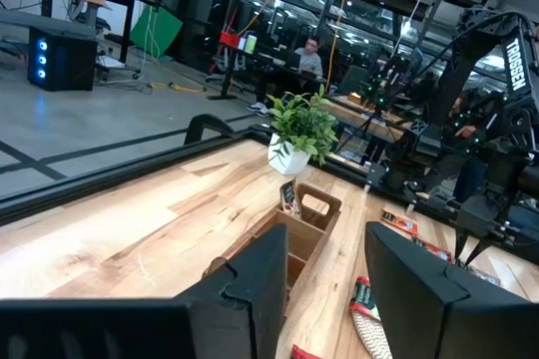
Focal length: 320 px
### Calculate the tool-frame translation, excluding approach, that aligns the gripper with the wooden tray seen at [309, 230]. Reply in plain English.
The sideways and vertical offset from the gripper's axis to the wooden tray seen at [309, 230] is 2 mm right and 135 mm down.

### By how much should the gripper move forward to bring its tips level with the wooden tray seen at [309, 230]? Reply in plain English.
The remaining forward travel before the fingers are even with the wooden tray seen at [309, 230] is 259 mm.

